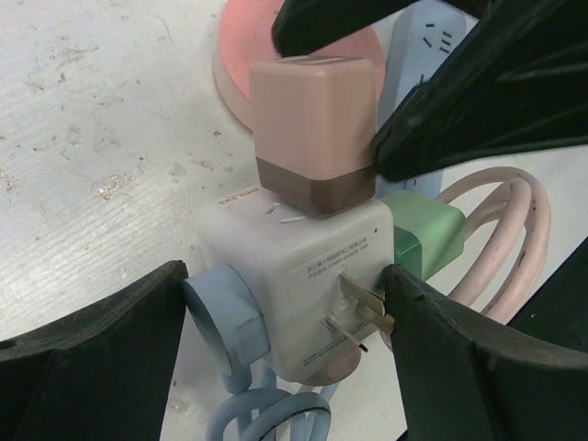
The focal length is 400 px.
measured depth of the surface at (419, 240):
6.3 in
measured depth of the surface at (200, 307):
4.9 in
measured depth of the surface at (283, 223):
5.0 in
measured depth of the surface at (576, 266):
12.6 in
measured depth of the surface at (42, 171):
8.1 in
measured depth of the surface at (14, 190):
7.9 in
